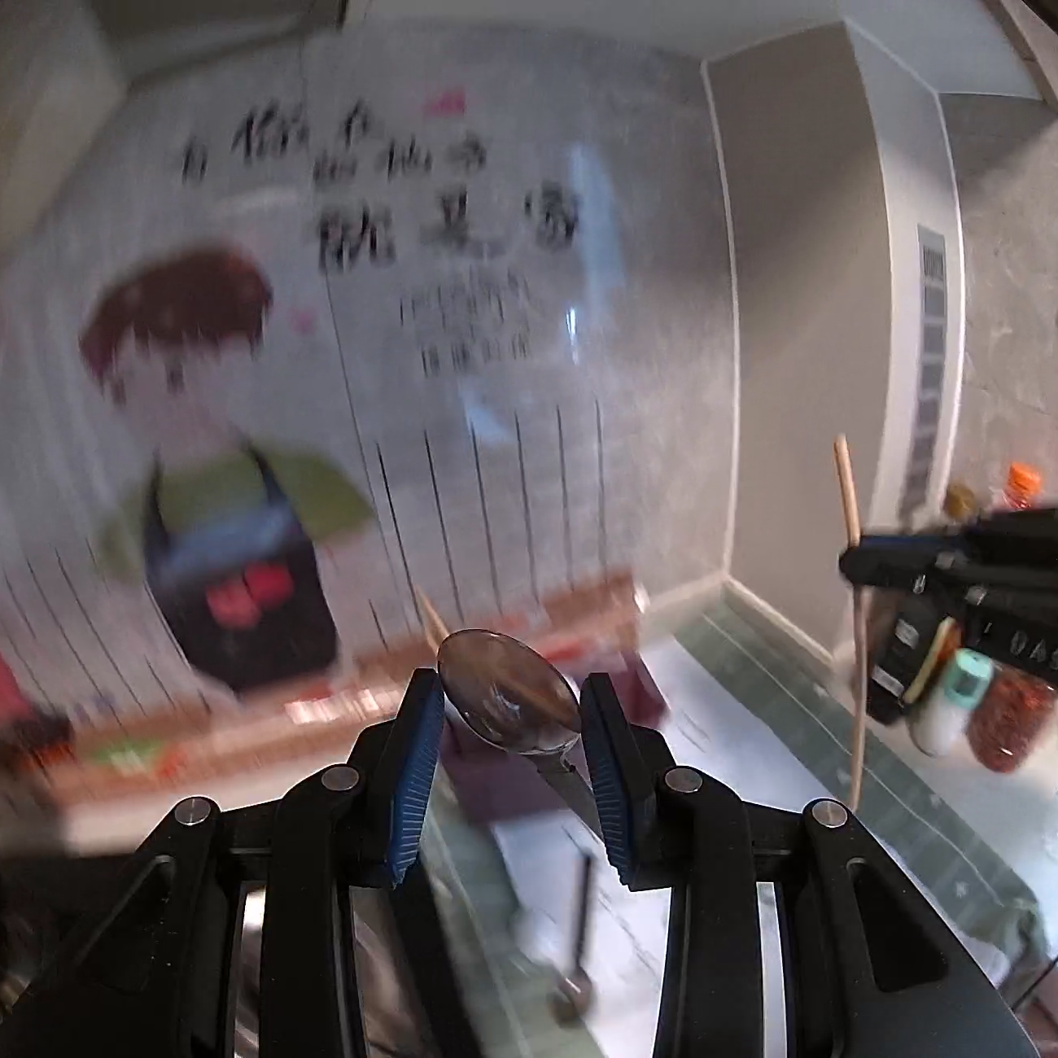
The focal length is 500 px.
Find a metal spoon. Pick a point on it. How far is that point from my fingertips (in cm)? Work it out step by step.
Where the fingertips would meet: pixel (508, 681), depth ≈ 13.1 cm
Metal spoon: pixel (507, 701), depth ≈ 13.1 cm
Ahead = object depth − fingertip depth = 13.1 − 13.1 = 0.0 cm
Right of the fingertips ≈ 0.0 cm
Down from the fingertips ≈ 0.6 cm
Distance = √(ahead² + right² + down²) = √(0.0² + 0.0² + 0.6²) = 0.6 cm
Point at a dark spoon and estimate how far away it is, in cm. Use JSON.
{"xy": [577, 935], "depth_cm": 30.7}
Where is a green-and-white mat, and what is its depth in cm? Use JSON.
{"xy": [791, 732], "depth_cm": 43.9}
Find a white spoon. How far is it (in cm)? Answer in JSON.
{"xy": [531, 948], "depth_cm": 30.0}
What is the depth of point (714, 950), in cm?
3.9
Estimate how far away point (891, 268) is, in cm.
26.4
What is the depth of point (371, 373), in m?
0.36
